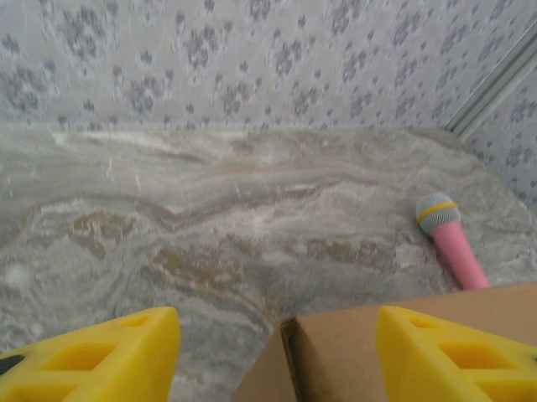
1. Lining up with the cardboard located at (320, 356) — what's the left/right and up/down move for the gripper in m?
right: 0.015 m, down: 0.025 m
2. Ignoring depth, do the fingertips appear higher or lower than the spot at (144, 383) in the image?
higher
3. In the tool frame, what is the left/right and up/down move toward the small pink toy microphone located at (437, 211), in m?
right: 0.203 m, down: 0.118 m
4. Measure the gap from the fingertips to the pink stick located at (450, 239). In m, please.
0.380 m
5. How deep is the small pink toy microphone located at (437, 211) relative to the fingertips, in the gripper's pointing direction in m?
0.301 m
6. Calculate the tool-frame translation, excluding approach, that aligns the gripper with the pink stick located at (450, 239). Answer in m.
right: 0.215 m, down: 0.144 m
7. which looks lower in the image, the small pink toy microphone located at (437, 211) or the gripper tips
the gripper tips
